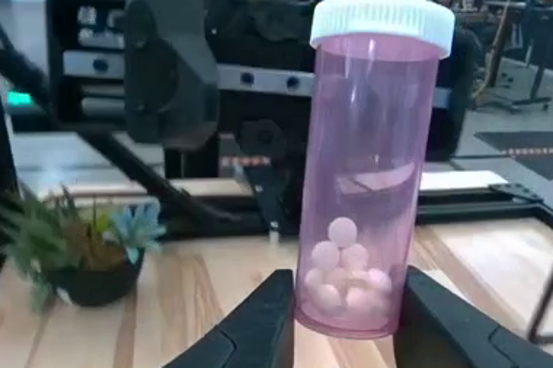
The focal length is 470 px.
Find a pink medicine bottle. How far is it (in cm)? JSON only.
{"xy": [382, 32], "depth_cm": 8.7}
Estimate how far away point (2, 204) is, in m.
0.496
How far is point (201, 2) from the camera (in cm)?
18.0
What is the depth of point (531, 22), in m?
4.531
